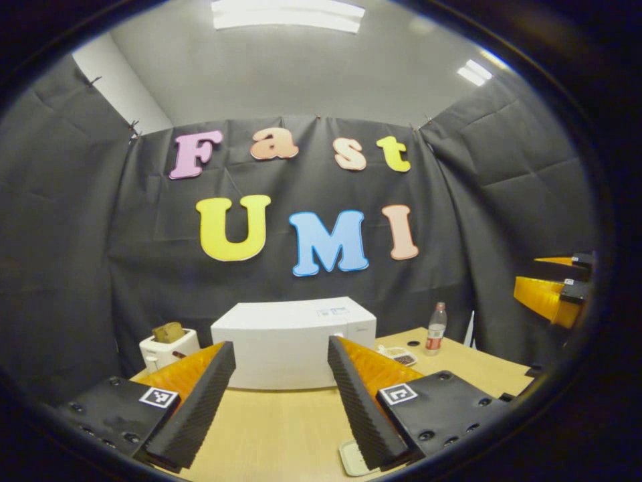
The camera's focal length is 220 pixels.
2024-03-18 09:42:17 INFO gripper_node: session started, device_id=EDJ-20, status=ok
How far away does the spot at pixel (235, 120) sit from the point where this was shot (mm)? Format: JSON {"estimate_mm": 1119}
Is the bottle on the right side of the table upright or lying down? Upright
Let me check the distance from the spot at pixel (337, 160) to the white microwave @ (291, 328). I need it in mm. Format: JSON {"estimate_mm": 1026}
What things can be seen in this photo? There are colourful letters on a black curtain, a white toaster, a white microwave-like box, a bottle, a wooden table, ceiling lights and black and orange gripper fingers.
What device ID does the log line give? The log line gives the device ID as EDJ-20.
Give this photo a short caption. Robot gripper facing a tabletop scene
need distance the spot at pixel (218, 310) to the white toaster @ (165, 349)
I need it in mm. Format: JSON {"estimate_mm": 399}
